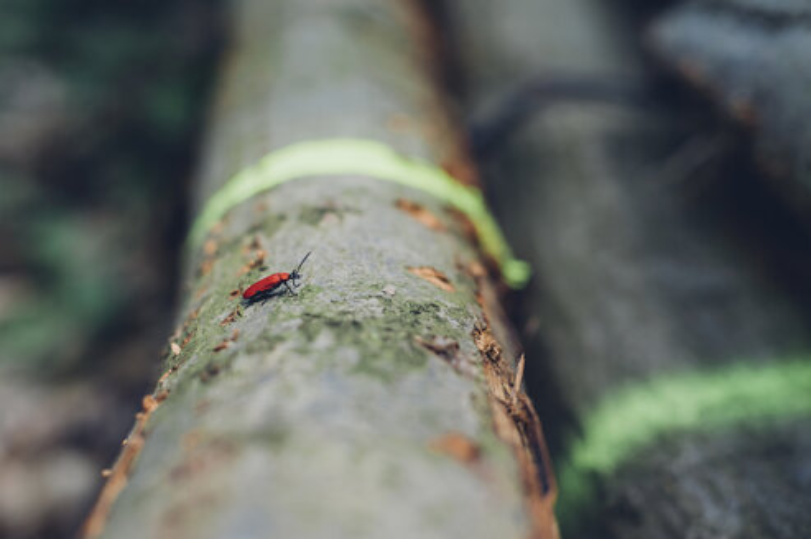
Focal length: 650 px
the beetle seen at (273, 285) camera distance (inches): 6
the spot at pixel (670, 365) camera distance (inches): 8
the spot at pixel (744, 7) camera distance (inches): 8
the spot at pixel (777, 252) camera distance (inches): 8
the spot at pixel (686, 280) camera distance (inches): 8
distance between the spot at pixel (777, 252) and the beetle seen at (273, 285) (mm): 161
